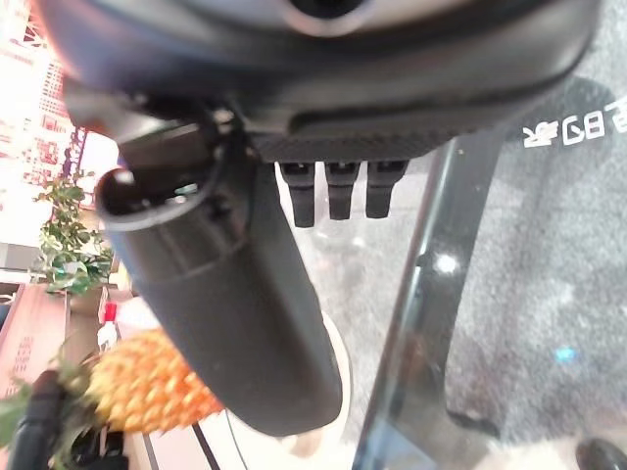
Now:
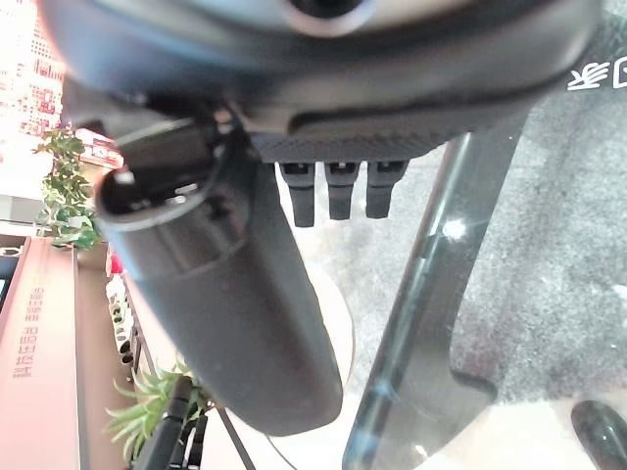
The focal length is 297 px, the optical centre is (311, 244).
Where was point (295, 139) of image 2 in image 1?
on the gripper
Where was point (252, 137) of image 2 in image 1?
on the gripper
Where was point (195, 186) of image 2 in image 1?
on the gripper
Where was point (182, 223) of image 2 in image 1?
on the gripper
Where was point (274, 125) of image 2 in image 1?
on the gripper
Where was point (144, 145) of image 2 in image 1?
on the gripper
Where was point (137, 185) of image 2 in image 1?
on the gripper
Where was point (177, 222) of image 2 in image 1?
on the gripper
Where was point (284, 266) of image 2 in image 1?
on the gripper
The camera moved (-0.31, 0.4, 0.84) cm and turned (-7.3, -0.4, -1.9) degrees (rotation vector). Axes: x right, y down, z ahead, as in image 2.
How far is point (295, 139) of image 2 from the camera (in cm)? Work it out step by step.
In image 1: it moves with the camera, so can't triangulate
Depth by eye ≈ 6.0 cm
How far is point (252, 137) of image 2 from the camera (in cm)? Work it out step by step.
In image 1: it moves with the camera, so can't triangulate
Depth by eye ≈ 5.8 cm
